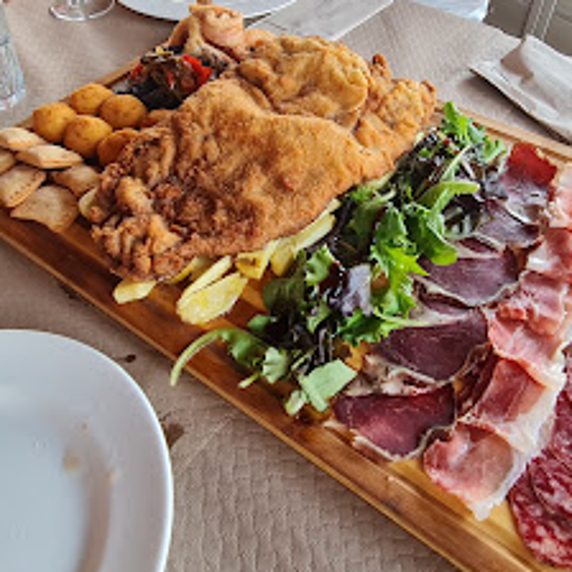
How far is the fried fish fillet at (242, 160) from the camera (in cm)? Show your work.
Edges: (121, 277), (418, 81)
True size ~ 27.1 cm
Size in the image = sqrt((418 - 121)**2 + (277 - 81)**2) = 356 px
Focal length ~ 710 px
Depth = focal length * true size / size in the image = 710 * 27.1 / 356 = 54.0 cm
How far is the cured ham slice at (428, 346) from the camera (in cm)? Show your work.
Edges: (374, 355), (486, 326)
True size ~ 7.9 cm
Size in the image = sqrt((486 - 374)**2 + (355 - 326)**2) = 116 px
Depth = focal length * true size / size in the image = 710 * 7.9 / 116 = 48.4 cm
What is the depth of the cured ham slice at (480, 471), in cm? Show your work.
Edges: (432, 443), (502, 500)
True size ~ 5.6 cm
Size in the image = sqrt((502 - 432)**2 + (500 - 443)**2) = 90 px
Depth = focal length * true size / size in the image = 710 * 5.6 / 90 = 44.2 cm
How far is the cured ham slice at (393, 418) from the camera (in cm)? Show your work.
Edges: (332, 416), (455, 406)
True size ~ 7.9 cm
Size in the image = sqrt((455 - 332)**2 + (416 - 406)**2) = 123 px
Depth = focal length * true size / size in the image = 710 * 7.9 / 123 = 45.6 cm
